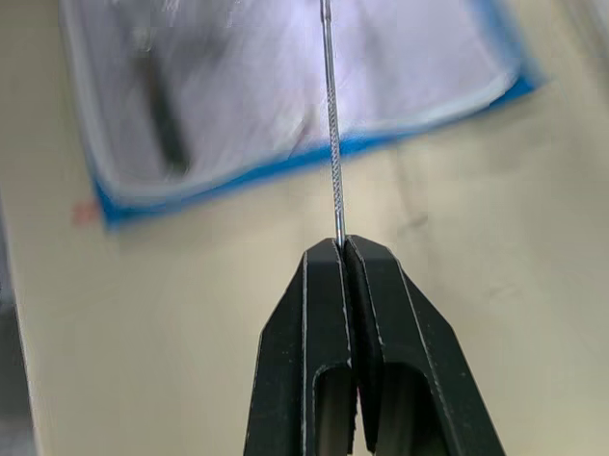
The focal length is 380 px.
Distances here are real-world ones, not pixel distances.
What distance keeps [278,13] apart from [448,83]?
76mm

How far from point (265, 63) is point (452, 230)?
10.0 centimetres

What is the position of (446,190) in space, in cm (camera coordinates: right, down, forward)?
(5.6, -1.5, 14.9)

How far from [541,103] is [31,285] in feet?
0.701

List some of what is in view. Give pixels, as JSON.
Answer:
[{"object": "thin metal instrument", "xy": [332, 140]}]

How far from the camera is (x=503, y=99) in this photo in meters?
0.153

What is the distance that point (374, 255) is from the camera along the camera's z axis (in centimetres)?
7.9

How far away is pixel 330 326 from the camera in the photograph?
0.207ft

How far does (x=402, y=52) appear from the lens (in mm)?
153

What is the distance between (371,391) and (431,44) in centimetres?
14.5

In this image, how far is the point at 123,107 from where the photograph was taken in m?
0.146

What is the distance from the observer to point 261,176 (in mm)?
145

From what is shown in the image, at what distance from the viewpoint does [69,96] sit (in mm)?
148

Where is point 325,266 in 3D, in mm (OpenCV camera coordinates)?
(4, 8, 78)

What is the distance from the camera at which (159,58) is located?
15.0 centimetres
